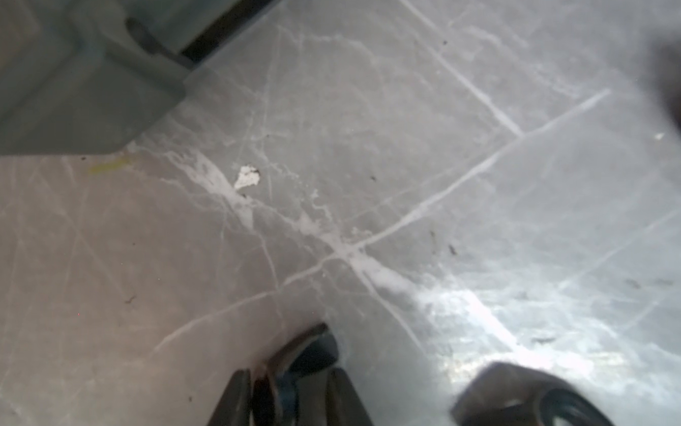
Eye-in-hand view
what depth is point (331, 45) at
=> 0.089 metres
For this image, determine the depth of the black wing nut @ (288, 398).
=> 0.089 metres
For this image, determine the depth of point (115, 257).
=> 0.097 metres
depth from camera for point (206, 173)
=> 0.094 metres
Say the depth of point (260, 191).
=> 0.094 metres
what's the real distance the black wing nut @ (288, 398) to point (565, 145)
=> 0.091 metres
Are the camera and point (565, 145) separated by more than 0.2 metres? Yes or no?
=> No
How far does point (381, 316) lie from the point of view of this shot?
=> 0.098 metres
